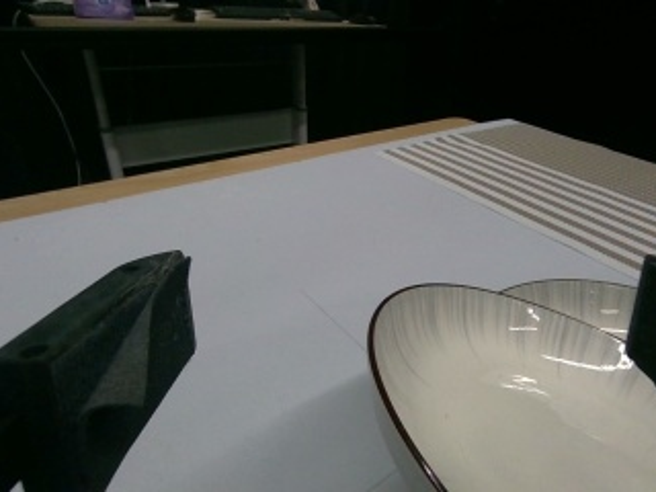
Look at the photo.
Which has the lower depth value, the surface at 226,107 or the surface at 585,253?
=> the surface at 585,253
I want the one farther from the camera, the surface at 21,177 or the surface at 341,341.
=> the surface at 21,177
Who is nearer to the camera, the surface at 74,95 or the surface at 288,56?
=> the surface at 74,95
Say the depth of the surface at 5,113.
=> 4.7 feet
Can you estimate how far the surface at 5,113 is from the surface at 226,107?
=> 2.2 feet
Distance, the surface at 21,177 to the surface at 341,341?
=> 5.2 feet
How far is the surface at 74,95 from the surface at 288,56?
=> 2.5 feet
